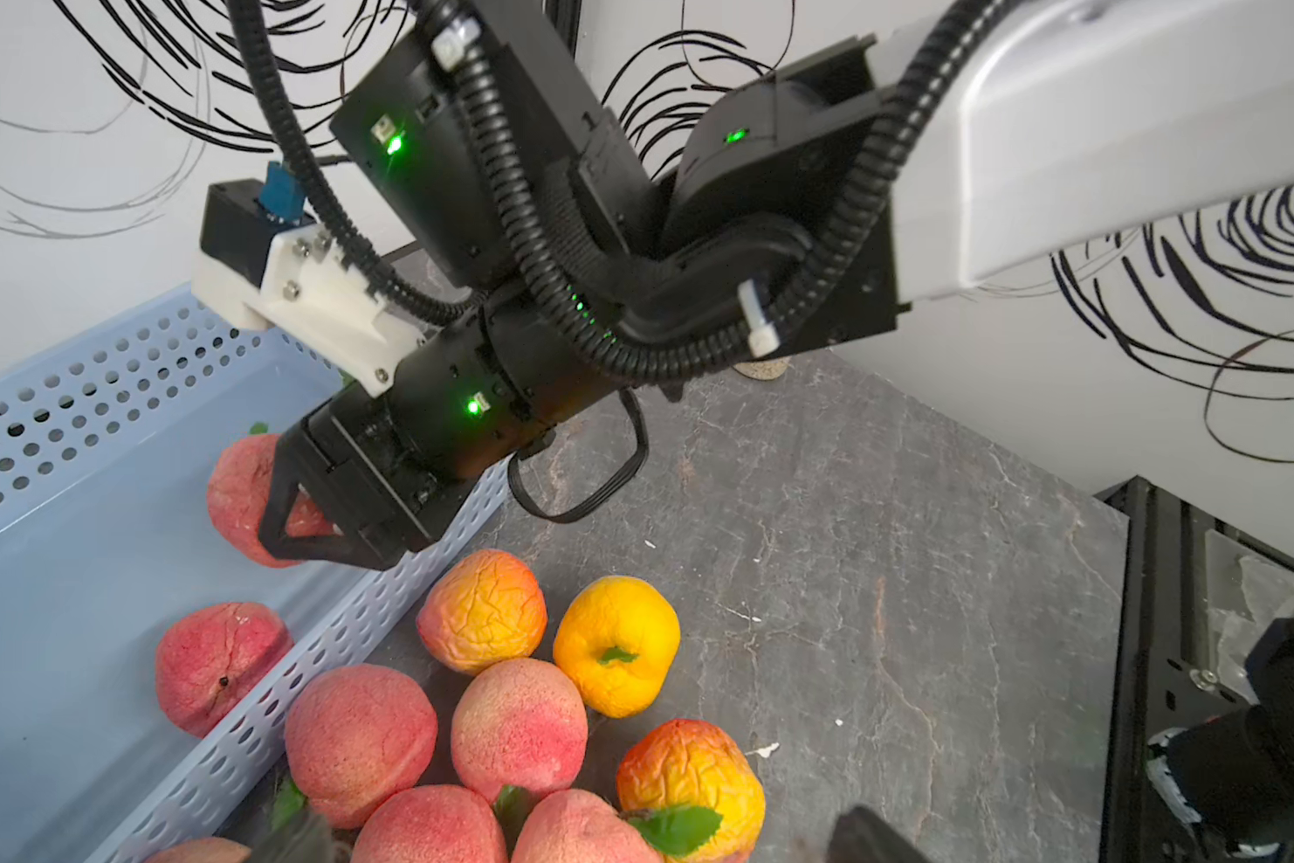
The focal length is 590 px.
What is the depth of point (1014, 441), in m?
0.620
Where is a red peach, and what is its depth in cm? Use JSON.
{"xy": [364, 716], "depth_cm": 27.0}
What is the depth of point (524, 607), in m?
0.325
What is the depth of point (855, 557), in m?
0.460
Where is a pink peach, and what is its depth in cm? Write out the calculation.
Position in the image: (521, 716)
Opposite edges: (452, 733), (587, 724)
Apparent size = sqrt((587 - 452)^2 + (733 - 724)^2) = 135 px
True size ≈ 6.5 cm
Distance = focal length * true size / apparent size = 590 * 6.5 / 135 = 28.4 cm
